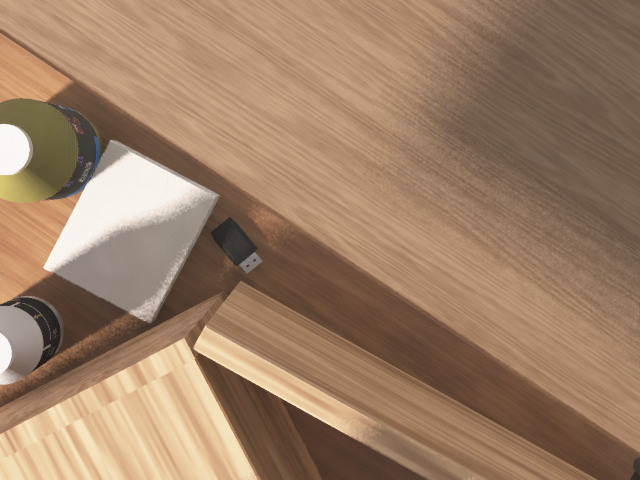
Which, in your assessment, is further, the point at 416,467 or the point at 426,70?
the point at 426,70

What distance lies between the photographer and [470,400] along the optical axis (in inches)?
50.02

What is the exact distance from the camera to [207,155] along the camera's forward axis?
206.6 centimetres

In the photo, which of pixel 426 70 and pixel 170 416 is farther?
pixel 426 70

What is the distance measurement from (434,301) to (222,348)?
117.5 cm

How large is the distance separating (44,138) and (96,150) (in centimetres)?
13.6

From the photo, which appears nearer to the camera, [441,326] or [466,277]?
[441,326]

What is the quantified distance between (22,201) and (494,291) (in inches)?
40.41

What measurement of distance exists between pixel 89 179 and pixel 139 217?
4.3cm

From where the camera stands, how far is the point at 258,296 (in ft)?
4.01

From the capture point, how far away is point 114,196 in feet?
4.04

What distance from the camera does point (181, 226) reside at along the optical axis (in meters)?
1.23

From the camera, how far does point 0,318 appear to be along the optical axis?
1150 millimetres

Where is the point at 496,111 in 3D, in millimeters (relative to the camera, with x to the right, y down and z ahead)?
(202, -147, 2063)

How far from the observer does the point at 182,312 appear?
126.8 centimetres

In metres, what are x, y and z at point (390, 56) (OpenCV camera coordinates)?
(0.080, -0.209, 2.061)

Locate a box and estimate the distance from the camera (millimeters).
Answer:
(131, 231), 1231 millimeters

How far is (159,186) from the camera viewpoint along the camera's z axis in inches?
48.40
